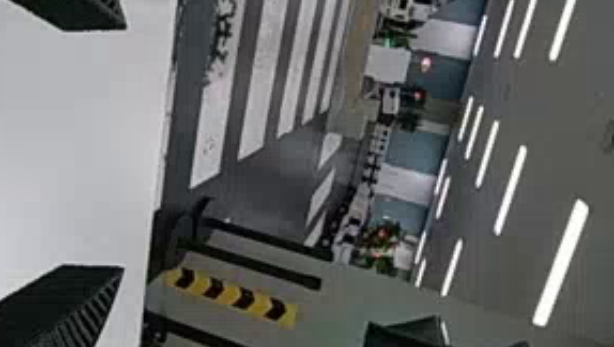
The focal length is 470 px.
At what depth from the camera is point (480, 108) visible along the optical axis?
34.528 ft

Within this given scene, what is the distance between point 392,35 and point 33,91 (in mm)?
9757

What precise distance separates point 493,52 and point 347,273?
29.871 ft

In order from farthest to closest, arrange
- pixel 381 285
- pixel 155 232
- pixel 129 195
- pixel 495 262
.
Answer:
1. pixel 495 262
2. pixel 381 285
3. pixel 155 232
4. pixel 129 195

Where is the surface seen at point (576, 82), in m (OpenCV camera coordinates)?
(2.799, -0.952, 4.859)

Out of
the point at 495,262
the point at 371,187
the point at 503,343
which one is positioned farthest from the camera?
the point at 371,187

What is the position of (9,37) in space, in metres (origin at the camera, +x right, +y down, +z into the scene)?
(-0.279, -0.128, 0.416)

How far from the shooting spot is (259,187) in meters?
4.255

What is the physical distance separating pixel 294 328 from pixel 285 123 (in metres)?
2.274

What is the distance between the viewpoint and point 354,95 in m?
7.530

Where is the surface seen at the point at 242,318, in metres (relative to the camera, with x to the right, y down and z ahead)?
(-0.371, 0.827, 2.699)

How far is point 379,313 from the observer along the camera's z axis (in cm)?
279.9

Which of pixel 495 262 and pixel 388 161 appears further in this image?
pixel 388 161

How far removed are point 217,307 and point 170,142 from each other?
1.024m

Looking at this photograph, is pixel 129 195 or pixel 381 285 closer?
pixel 129 195

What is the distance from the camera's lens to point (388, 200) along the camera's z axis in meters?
14.949

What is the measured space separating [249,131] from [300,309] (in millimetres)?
1429

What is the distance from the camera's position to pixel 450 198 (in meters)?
11.222

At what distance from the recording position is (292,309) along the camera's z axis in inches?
103.13

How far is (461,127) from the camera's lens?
12.711 metres

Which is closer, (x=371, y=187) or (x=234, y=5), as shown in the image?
(x=234, y=5)

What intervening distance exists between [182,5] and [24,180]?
182.5 centimetres

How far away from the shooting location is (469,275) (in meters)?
7.430
